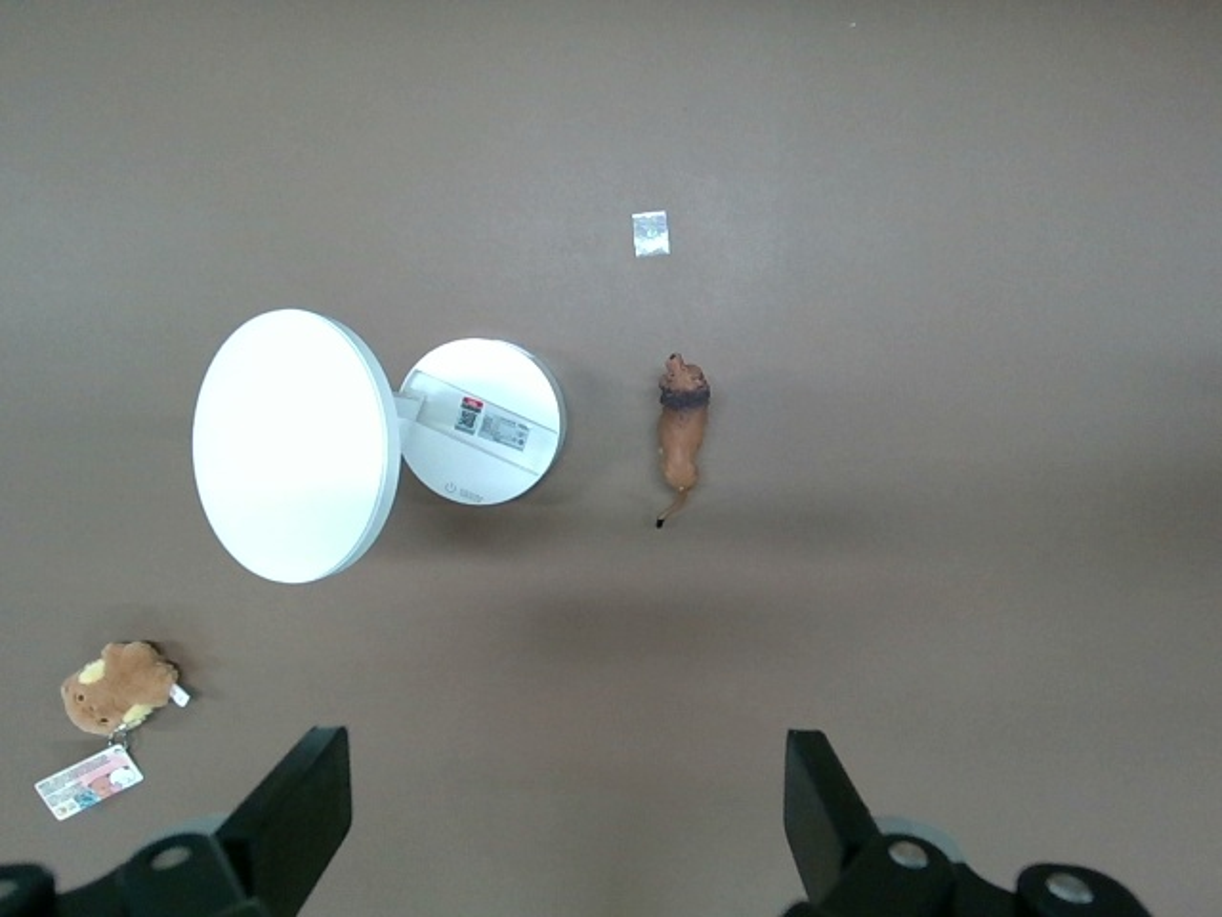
On screen, must the white round-based stand located at x=302, y=430 move down or up to reach the tag card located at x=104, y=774? -> Down.
Is the small brown plush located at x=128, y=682 too wide for the fingers, given they open to 100mm? (Y/N) -> N.
To be at the tag card, must the white round-based stand located at x=302, y=430 go farther from the camera or closer to it? -> Farther.
